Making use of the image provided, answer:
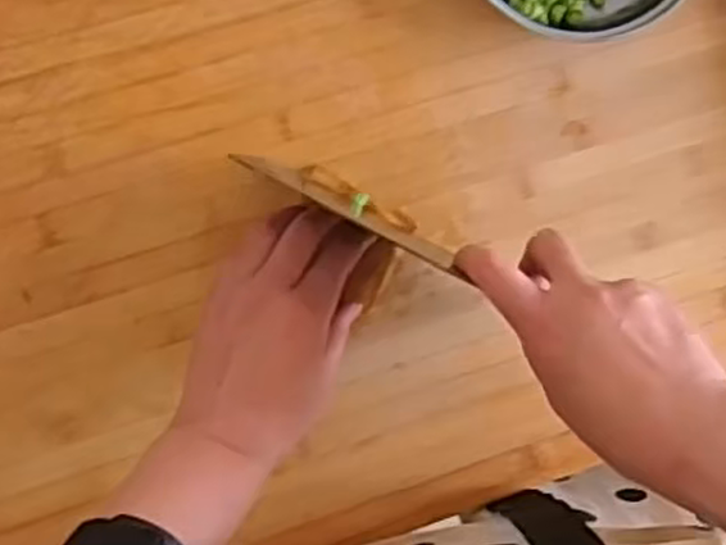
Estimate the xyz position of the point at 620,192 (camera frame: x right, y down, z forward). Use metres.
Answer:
(0.161, -0.050, 0.557)

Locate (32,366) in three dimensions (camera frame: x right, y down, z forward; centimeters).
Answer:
(-18.6, 5.2, 56.0)

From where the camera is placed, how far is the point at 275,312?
1.569 feet

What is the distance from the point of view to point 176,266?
56.2 cm

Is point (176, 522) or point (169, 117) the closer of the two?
point (176, 522)

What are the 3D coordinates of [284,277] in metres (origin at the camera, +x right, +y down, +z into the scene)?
(-0.040, 0.002, 0.486)

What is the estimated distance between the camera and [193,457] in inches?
18.26

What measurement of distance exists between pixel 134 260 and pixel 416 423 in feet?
0.641

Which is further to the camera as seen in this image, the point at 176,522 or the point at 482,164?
the point at 482,164

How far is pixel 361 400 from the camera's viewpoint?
0.574 m

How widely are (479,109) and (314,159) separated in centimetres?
10.2

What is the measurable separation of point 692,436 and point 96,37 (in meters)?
0.385

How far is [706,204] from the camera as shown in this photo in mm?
558

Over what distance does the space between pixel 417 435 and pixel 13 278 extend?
0.828 feet

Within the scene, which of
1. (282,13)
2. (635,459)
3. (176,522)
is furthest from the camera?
(282,13)

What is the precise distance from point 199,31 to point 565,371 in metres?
0.291

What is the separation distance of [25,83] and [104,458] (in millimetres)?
221

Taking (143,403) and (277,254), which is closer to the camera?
(277,254)

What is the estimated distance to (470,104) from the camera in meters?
0.539

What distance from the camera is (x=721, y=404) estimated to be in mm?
376

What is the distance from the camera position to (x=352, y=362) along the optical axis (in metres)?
0.569

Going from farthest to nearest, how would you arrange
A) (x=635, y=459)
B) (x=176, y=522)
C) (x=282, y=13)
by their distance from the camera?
(x=282, y=13) → (x=176, y=522) → (x=635, y=459)

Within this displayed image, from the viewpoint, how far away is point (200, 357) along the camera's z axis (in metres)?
0.490
